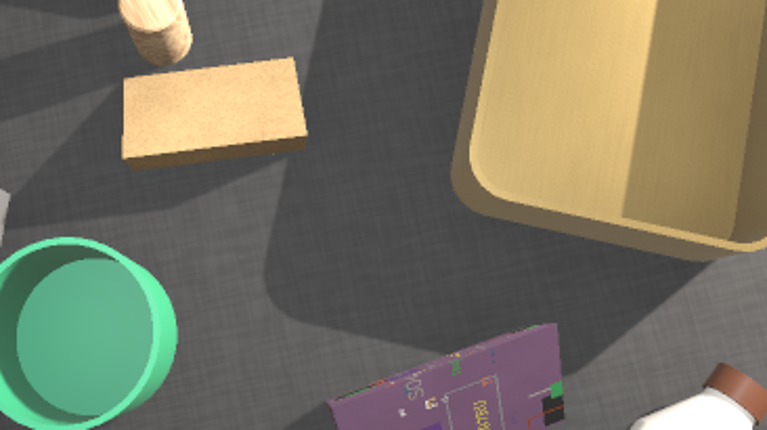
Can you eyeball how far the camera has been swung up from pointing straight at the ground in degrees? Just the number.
8
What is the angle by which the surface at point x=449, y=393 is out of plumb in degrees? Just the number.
37
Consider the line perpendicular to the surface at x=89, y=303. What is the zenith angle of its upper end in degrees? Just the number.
0
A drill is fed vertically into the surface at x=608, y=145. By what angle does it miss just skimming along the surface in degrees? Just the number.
90
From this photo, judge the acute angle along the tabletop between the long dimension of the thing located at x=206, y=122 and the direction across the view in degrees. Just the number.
8
